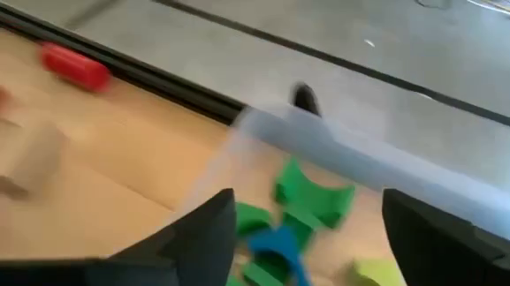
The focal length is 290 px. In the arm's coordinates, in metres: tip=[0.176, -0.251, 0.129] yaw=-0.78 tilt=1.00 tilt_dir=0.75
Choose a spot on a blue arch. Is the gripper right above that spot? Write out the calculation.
Blue arch: pixel (282, 254)
Going straight down, the gripper lands at: (286, 282)
Error right in the picture ≈ -0.003 m
Error up in the picture ≈ 0.013 m
Picture right, in the arm's axes = (cos(yaw), sin(yaw)) = (cos(-0.78), sin(-0.78)) = (0.711, -0.703)
Picture up, in the arm's axes = (-sin(yaw), cos(yaw)) = (0.703, 0.711)
Move = error right × picture right + error up × picture up = -0.003 × (0.711, -0.703) + 0.013 × (0.703, 0.711) = (0.007, 0.011) m
Target = tip + move = (0.176, -0.251) + (0.007, 0.011) = (0.183, -0.240) m
Length of the move = √(0.007² + 0.011²) = 0.013 m
Lined up (within 0.02 m)? 0.013 < 0.02, so yes
